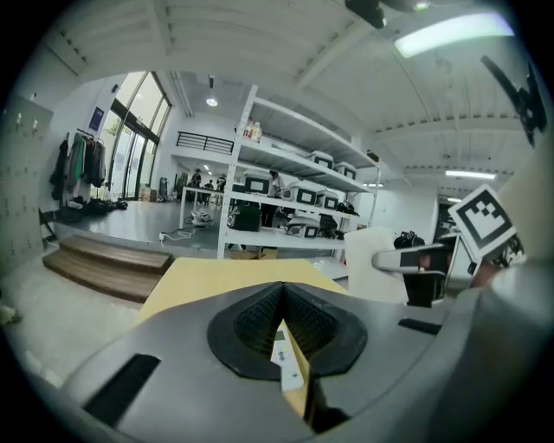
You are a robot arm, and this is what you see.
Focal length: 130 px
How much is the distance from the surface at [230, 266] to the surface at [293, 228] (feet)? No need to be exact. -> 4 feet
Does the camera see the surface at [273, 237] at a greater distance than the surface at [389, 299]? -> yes
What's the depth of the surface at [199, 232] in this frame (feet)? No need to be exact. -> 7 feet
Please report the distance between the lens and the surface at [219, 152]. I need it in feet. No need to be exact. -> 19 feet
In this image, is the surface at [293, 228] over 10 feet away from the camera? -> no
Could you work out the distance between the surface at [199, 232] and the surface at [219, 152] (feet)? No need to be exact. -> 18 feet
